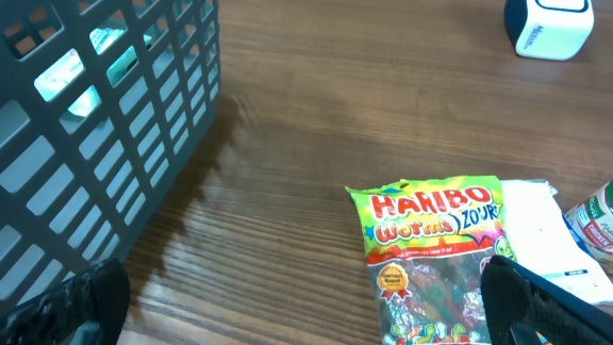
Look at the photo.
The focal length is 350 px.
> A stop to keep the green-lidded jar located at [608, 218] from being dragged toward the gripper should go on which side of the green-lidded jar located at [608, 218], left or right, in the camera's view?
left
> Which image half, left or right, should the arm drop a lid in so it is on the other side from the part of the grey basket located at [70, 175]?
right
